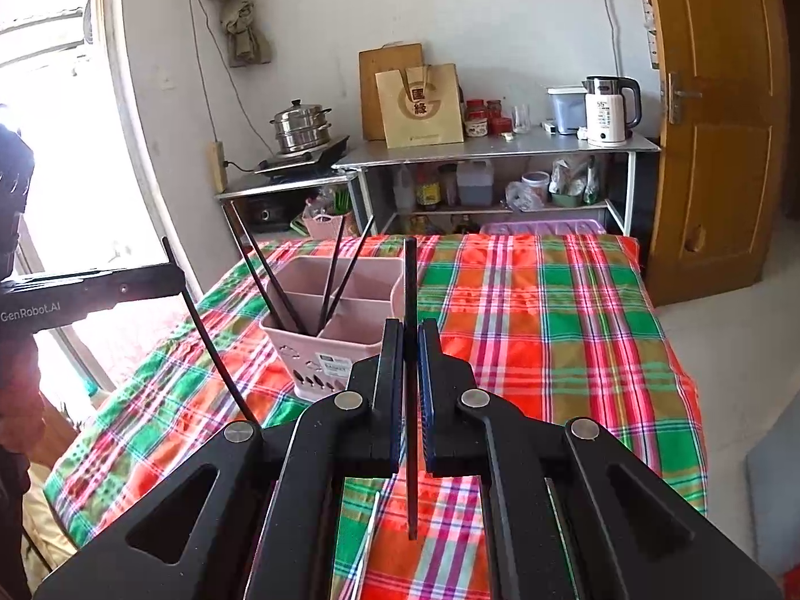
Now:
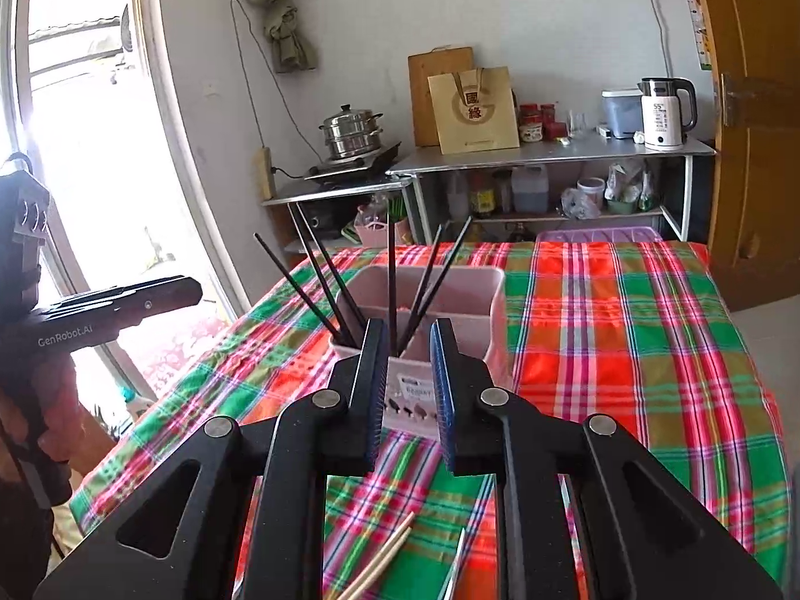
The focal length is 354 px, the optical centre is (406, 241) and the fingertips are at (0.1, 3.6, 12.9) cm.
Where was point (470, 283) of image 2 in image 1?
[385, 273]
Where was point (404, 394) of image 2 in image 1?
[324, 370]
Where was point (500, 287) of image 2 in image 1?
[402, 276]
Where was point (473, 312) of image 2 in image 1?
[381, 298]
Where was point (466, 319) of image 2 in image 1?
[375, 303]
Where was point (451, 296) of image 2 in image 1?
[365, 285]
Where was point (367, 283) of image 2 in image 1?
[292, 272]
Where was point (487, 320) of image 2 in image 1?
[389, 304]
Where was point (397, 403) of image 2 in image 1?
[320, 379]
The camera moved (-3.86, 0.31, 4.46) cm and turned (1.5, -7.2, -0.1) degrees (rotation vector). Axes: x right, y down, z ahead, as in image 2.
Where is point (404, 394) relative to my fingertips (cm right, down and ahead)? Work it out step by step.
In image 1: (324, 370)
Lens distortion: too large to triangulate
Depth ≈ 29.2 cm
Right of the camera ≈ -0.2 cm
Down from the camera ≈ 13.5 cm
From the fingertips = (right, down, depth) - fingertips = (-0.2, 13.5, 29.2) - (0.1, 3.6, 12.9) = (-0.3, 9.9, 16.3) cm
Between the fingers? no
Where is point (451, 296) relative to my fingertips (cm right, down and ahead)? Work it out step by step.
In image 1: (365, 285)
Lens distortion: small
With the camera's turn undone = (365, 285) rotated by (-1.5, 7.2, 0.1) degrees = (410, 294)
Shift in x = 410 - 451 = -41 px
Pixels from centre = 410 - 406 = 4 px
Depth = (focal length × move right - pixels from centre × move ahead) / shift = (354 × (-3.86) - 4 × 4.46) / (-41) = (-1366.44 - 17.84) / (-41) = -1384.28 / (-41) = 33.8 cm
Right of the camera = (x - centre x) × depth / focal length = (451 - 406) × 33.8 / 354 = 4.3 cm
Down from the camera = (y - centre y) × depth / focal length = (296 - 241) × 33.8 / 354 = 5.3 cm
From the fingertips = (right, down, depth) - fingertips = (4.3, 5.3, 33.8) - (0.1, 3.6, 12.9) = (4.2, 1.7, 20.9) cm
Between the fingers? no
